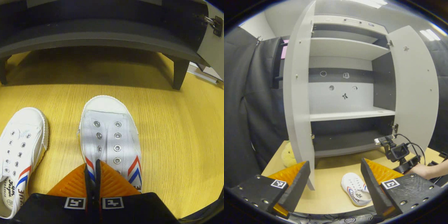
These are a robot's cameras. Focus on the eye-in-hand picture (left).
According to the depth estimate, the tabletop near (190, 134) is 206 mm from the camera.
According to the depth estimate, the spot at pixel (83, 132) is 149 mm from the camera.
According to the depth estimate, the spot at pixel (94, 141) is 143 mm from the camera.
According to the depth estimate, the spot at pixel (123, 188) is 88 mm from the camera.
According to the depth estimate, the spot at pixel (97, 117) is 166 mm from the camera.
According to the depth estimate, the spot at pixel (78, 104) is 213 mm from the camera.
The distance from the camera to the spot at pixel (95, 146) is 140 mm.
